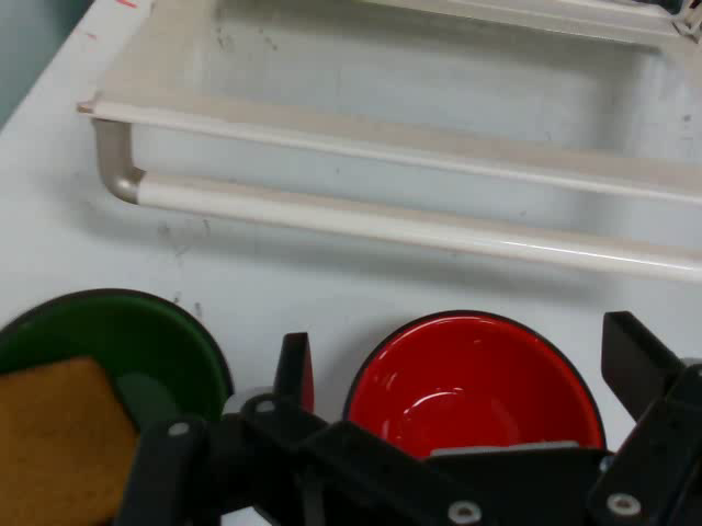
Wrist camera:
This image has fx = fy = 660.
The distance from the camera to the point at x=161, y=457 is 11 cm.
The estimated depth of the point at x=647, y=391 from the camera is 15 cm.
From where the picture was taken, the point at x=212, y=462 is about 13 cm away.
